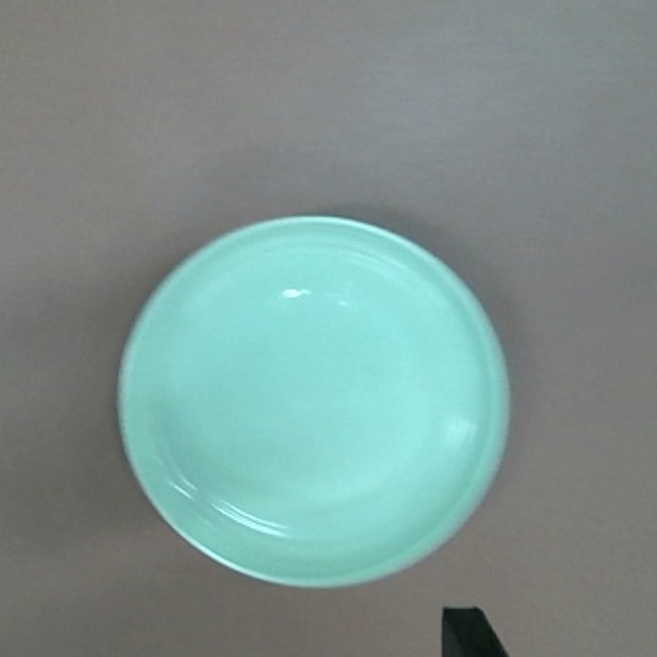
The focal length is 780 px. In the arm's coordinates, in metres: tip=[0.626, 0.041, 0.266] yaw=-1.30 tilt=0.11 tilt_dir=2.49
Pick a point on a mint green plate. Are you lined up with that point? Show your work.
Mint green plate: pixel (314, 386)
Spot straight below the gripper: (279, 364)
Gap right in the image ≈ 0.018 m
Gap up in the image ≈ -0.012 m
Image right, in the arm's axes = (cos(yaw), sin(yaw)) = (cos(-1.30), sin(-1.30)) = (0.267, -0.964)
Image up, in the arm's axes = (-sin(yaw), cos(yaw)) = (0.964, 0.267)
Move = gap right * image right + gap up * image up = 0.018 * (0.267, -0.964) + (-0.012) * (0.964, 0.267) = (-0.007, -0.021) m
New position = tip + move = (0.626, 0.041) + (-0.007, -0.021) = (0.619, 0.020) m
Distance to move = sqrt((-0.007)^2 + (-0.021)^2) = 0.022 m
Lined up (within 0.02 m)? 0.022 >= 0.02, so no
